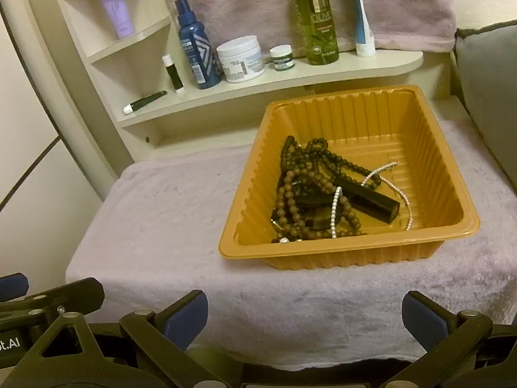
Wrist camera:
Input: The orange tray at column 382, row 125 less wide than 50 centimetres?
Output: Yes.
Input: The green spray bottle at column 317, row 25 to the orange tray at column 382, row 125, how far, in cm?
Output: 16.6
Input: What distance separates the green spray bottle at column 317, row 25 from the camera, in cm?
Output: 38.3
